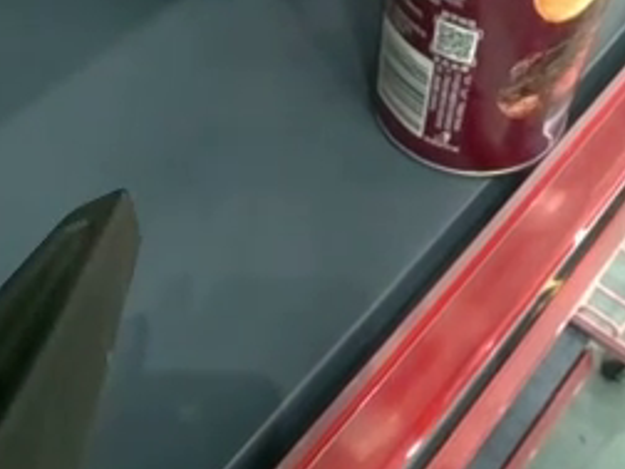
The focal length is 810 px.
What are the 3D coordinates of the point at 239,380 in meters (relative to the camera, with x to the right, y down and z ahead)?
(-0.019, 0.040, 0.221)

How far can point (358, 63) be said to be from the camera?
0.284 metres

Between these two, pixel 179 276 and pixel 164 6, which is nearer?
pixel 179 276

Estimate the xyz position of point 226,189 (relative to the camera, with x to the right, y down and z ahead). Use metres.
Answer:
(-0.026, -0.013, 0.255)

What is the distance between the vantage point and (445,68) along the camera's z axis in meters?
0.231

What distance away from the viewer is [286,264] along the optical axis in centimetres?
24.0

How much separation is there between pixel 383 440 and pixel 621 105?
0.145 m

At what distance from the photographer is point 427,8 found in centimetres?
22.1

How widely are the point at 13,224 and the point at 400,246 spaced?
0.116 m

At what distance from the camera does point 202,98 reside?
0.277 meters

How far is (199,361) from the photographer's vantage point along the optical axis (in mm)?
225

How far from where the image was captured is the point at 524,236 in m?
0.255

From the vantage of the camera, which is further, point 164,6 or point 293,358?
point 164,6

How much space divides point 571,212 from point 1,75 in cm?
19.8

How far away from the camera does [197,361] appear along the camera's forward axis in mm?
225

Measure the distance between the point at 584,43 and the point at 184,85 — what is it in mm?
131

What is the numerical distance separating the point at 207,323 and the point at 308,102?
8.6 centimetres

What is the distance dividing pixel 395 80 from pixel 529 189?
5.5 centimetres

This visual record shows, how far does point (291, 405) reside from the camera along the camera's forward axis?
0.711ft

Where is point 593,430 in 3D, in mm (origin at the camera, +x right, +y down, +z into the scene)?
(424, 295, 1171)

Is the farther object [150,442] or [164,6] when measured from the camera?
[164,6]
